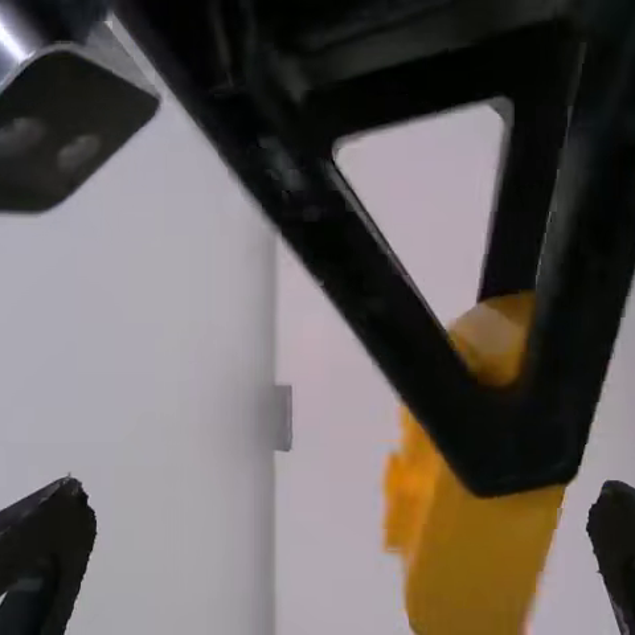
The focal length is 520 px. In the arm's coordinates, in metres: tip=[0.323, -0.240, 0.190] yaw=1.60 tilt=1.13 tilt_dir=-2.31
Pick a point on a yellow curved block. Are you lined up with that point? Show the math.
Yellow curved block: pixel (472, 552)
Spot straight below the gripper: right of the image
Error right in the image ≈ 0.028 m (measured in the arm's xy plane; from this camera angle, the point appears left of the landing spot)
Error up in the image ≈ -0.003 m
Image right, in the arm's axes = (cos(yaw), sin(yaw)) = (cos(1.60), sin(1.60)) = (-0.029, 1.000)
Image up, in the arm's axes = (-sin(yaw), cos(yaw)) = (-1.000, -0.029)
Move = error right · image right + error up · image up = 0.028 · (-0.029, 1.000) + (-0.003) · (-1.000, -0.029) = (0.002, 0.028) m
Target = tip + move = (0.323, -0.240) + (0.002, 0.028) = (0.325, -0.212) m
Distance to move = √(0.002² + 0.028²) = 0.028 m
Lined up (within 0.02 m)? 0.028 ≥ 0.02, so no
